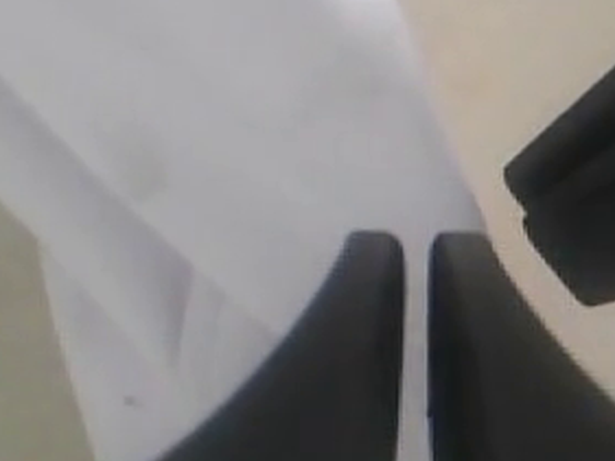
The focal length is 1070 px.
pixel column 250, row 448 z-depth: 8 centimeters.
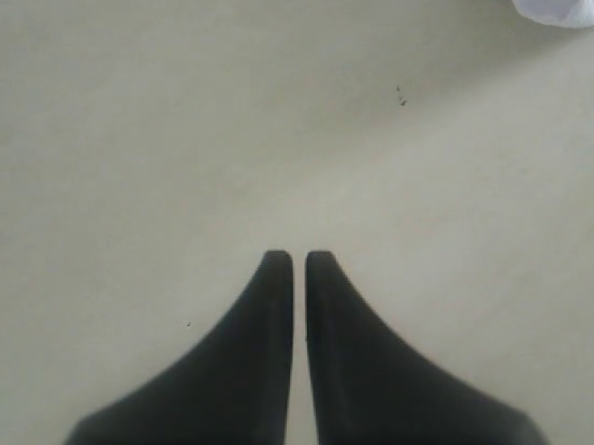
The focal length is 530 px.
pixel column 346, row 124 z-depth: 31 centimeters.
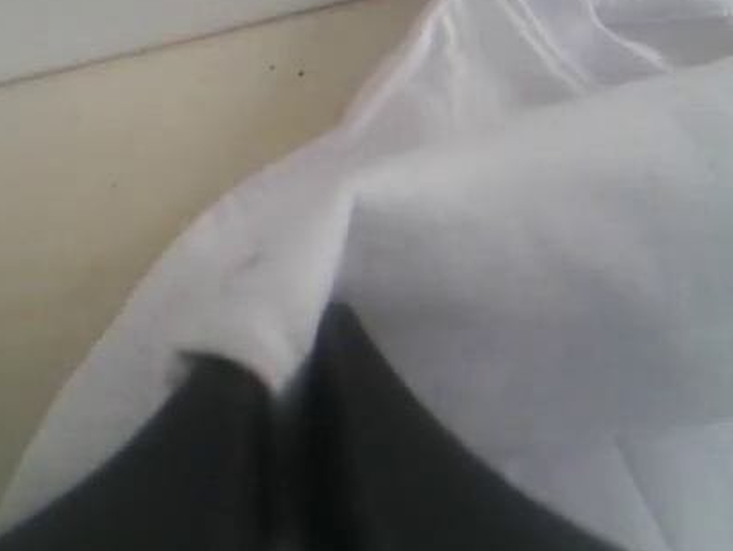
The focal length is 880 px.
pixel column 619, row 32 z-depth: 26 centimeters.
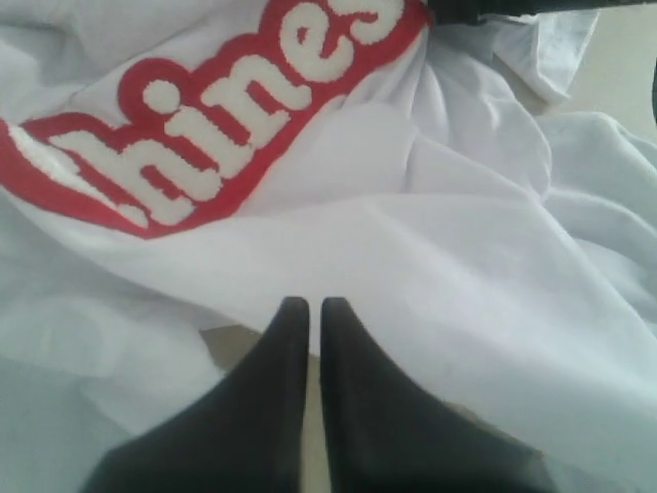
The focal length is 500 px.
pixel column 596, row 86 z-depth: 32 centimeters.
